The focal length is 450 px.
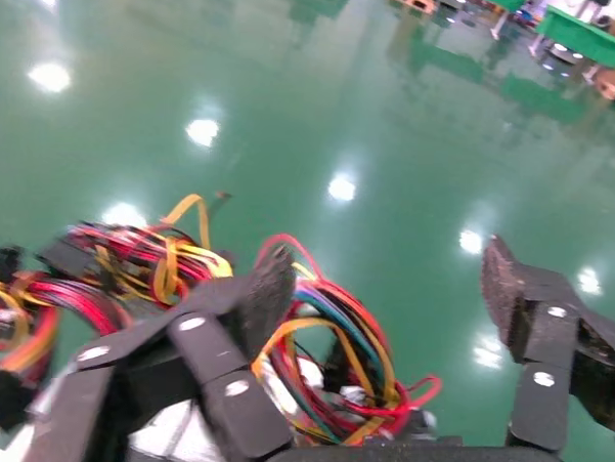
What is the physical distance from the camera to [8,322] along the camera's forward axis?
24.6 centimetres

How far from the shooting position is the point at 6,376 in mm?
231

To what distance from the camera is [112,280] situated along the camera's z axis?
0.808 feet

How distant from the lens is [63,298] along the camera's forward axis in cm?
24.7

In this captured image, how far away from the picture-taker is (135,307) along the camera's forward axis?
262 millimetres

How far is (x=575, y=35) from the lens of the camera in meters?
3.642
